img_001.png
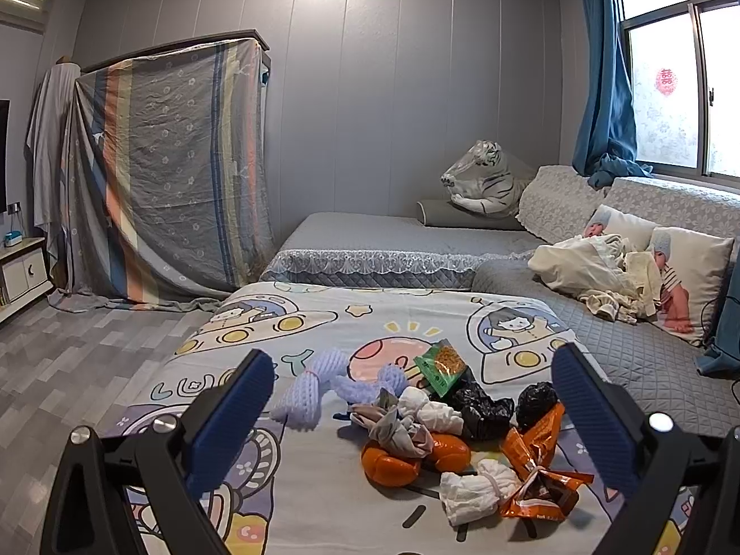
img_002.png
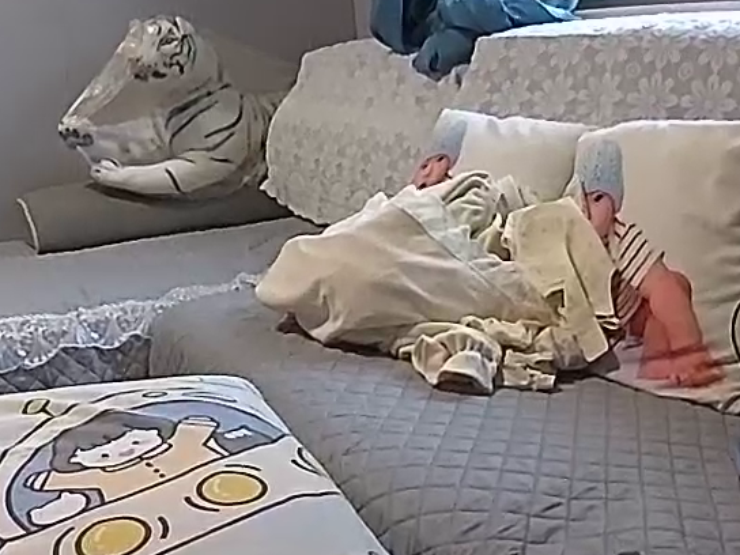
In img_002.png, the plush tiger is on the left.
